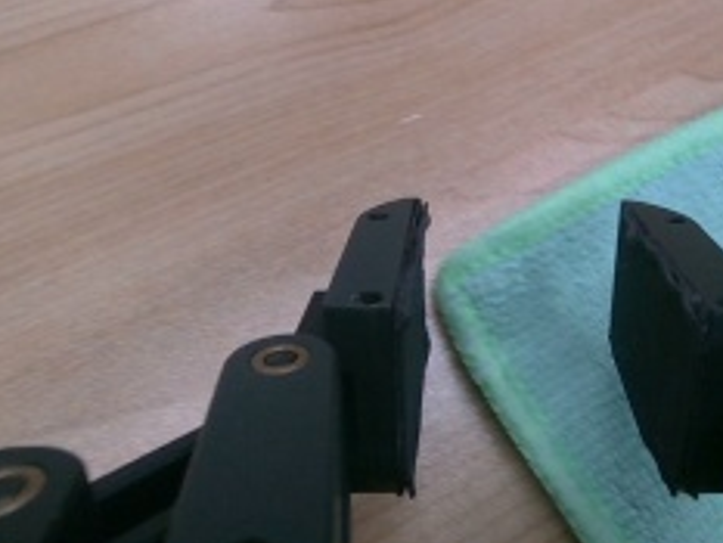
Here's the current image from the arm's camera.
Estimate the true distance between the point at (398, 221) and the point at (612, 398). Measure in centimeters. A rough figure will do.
4
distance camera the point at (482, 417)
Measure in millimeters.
109
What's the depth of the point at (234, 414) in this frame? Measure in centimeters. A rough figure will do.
7
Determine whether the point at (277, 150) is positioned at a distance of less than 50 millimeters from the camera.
nope
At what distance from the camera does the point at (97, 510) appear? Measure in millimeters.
68
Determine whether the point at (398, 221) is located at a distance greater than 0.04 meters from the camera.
yep
